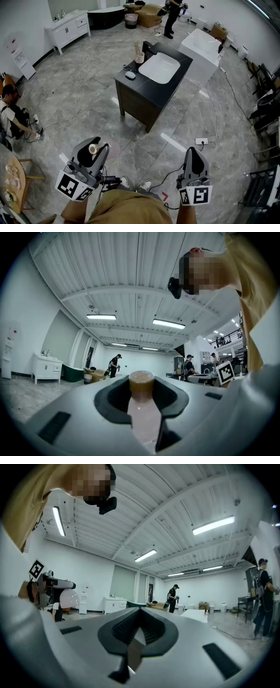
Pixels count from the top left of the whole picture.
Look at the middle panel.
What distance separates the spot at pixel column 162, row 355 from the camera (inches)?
194.8 in
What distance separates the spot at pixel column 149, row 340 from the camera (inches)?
164.9 in
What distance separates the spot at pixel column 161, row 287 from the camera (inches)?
48.0 in
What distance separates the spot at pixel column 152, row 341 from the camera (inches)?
167.6 in
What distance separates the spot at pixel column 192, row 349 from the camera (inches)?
110.6 in
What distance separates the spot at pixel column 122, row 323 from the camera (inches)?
109.2 in
